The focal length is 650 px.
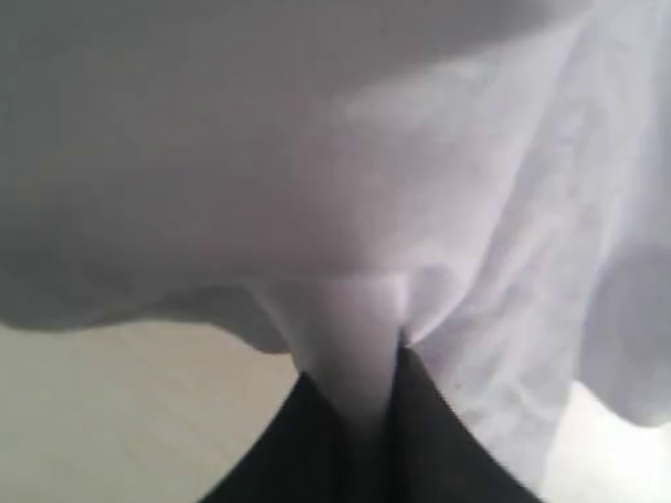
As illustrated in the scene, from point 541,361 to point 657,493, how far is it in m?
0.089

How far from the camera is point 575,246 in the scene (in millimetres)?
172

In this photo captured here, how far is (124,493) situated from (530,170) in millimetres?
152

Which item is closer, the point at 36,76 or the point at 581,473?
the point at 36,76

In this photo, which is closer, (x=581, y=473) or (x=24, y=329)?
(x=24, y=329)

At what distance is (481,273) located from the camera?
0.167 m

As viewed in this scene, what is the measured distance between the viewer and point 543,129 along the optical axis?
15.0 cm

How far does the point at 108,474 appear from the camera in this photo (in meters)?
0.201

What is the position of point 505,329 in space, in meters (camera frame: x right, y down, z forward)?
(0.046, 0.021, 0.177)

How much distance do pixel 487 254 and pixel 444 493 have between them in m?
0.098

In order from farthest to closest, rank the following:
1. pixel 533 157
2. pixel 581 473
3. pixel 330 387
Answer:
pixel 581 473 > pixel 533 157 > pixel 330 387

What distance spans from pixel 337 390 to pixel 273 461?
2.0cm

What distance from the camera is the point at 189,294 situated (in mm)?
162

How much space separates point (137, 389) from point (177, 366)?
0.044ft

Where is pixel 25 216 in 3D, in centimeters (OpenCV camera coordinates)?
(-6.6, -0.8, 14.4)

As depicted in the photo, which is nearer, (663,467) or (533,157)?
(533,157)

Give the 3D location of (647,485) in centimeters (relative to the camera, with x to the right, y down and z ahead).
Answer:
(10.9, 8.2, 23.4)

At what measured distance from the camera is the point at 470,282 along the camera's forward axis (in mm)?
166

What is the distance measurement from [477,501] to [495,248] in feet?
0.325

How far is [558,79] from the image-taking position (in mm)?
143

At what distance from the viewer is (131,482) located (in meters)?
0.204

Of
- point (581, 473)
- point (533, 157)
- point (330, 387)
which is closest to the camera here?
point (330, 387)

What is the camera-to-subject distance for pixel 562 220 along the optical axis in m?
0.165
